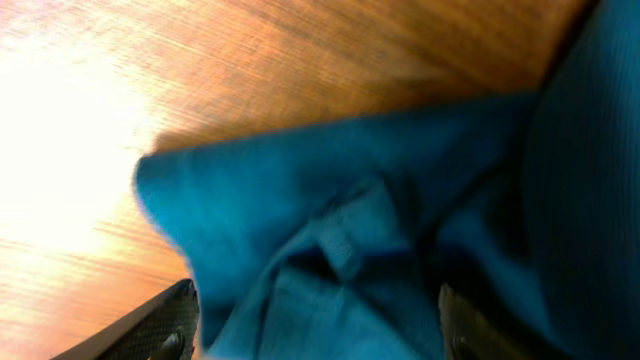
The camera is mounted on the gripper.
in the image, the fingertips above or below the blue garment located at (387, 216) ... below
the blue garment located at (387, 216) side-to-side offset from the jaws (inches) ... 1.1 right
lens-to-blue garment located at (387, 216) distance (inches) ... 5.0
